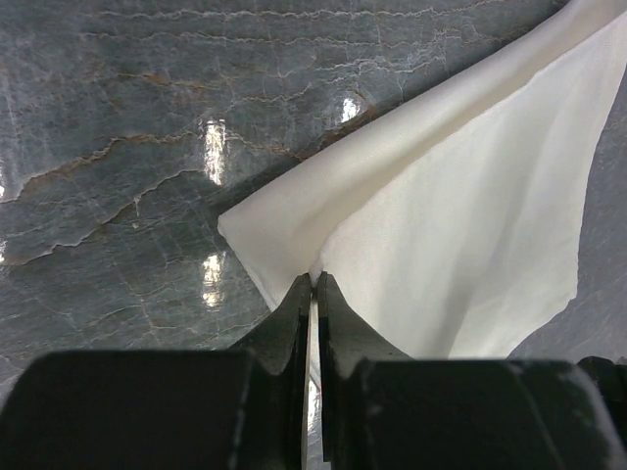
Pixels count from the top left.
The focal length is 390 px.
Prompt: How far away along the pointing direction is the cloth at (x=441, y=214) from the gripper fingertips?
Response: 0.062 m.

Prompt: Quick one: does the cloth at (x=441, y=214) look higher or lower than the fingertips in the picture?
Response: Higher.

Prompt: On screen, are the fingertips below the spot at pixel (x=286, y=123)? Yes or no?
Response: Yes.

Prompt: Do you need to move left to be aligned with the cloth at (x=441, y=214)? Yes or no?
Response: No.

